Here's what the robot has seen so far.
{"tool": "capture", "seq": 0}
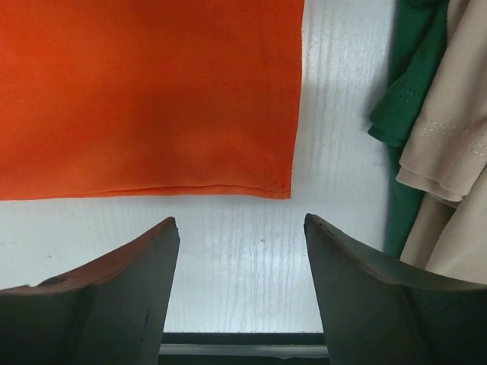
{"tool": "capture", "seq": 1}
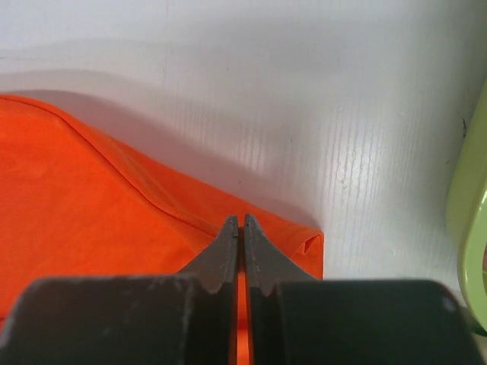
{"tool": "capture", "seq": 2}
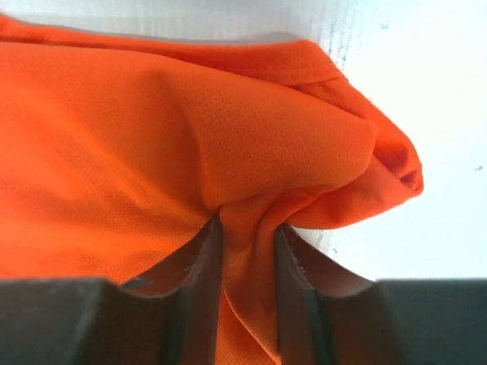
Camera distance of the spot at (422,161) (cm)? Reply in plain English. 13.8cm, roughly.
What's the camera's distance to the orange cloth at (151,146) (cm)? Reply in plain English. 13.1cm.
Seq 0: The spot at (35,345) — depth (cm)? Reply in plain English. Roughly 5.2cm from the viewpoint.
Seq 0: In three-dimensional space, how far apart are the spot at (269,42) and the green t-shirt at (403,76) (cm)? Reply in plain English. Straight line: 6.0cm.
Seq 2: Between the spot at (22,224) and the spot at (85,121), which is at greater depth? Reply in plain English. That's the spot at (22,224).
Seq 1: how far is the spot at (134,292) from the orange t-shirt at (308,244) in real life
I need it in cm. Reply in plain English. They're about 20.8cm apart.
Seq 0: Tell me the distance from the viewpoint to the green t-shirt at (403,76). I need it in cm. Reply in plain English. Roughly 12.8cm.
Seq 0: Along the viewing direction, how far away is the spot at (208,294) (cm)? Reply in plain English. Approximately 20.1cm.
